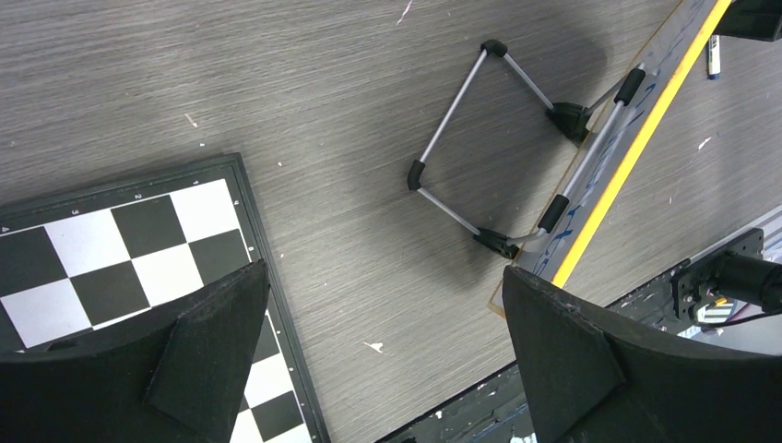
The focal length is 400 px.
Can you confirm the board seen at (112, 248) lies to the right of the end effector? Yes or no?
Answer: No.
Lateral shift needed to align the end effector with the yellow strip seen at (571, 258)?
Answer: 9.0 cm to the right.
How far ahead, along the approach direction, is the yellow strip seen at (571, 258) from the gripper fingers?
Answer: Roughly 2.8 cm.
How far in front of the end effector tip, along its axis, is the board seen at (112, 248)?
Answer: Roughly 7.0 cm.
